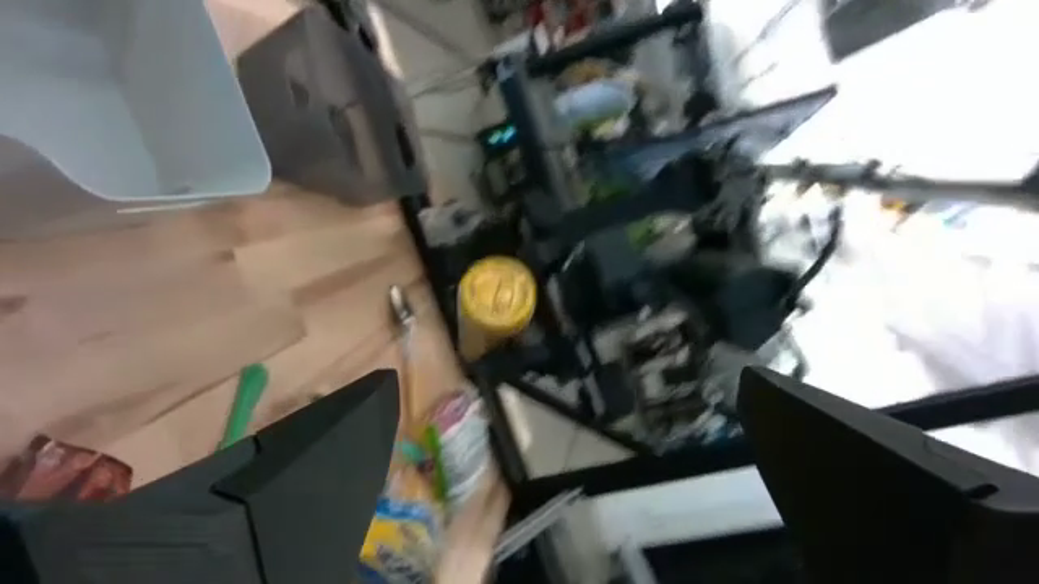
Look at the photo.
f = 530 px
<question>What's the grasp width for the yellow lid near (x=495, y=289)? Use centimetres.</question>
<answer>4.9cm</answer>
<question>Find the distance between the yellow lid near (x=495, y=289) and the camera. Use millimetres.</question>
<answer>338mm</answer>
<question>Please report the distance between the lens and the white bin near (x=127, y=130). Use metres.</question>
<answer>0.334m</answer>
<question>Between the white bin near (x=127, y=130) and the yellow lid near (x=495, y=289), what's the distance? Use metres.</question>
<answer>0.258m</answer>
